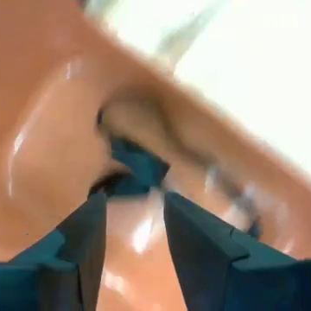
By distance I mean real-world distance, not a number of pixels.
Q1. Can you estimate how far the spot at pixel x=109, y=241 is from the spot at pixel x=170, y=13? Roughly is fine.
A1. I get 20 cm.

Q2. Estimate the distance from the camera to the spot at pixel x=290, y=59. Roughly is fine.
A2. 22 cm, roughly.

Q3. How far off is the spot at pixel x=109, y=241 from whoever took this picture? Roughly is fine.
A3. Looks like 25 cm.

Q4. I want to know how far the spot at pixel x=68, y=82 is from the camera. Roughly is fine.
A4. 23 cm, roughly.

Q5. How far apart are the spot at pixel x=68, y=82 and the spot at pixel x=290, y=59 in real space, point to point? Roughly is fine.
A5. Somewhere around 17 cm.

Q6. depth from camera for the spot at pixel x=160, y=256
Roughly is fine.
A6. About 24 cm.

